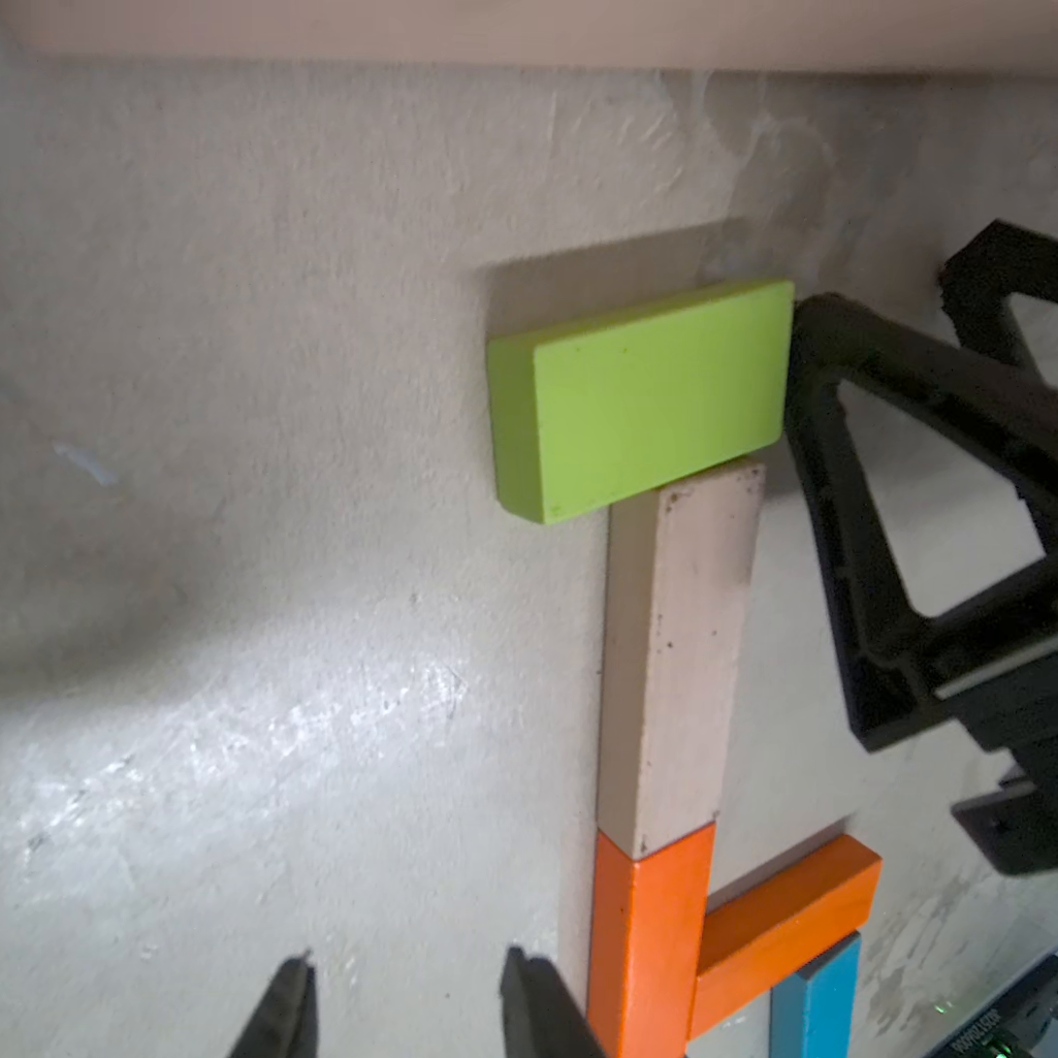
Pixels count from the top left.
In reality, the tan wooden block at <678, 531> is 3.1 centimetres wide.
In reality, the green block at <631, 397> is 3.0 centimetres wide.
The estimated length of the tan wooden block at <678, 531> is 8.7 centimetres.
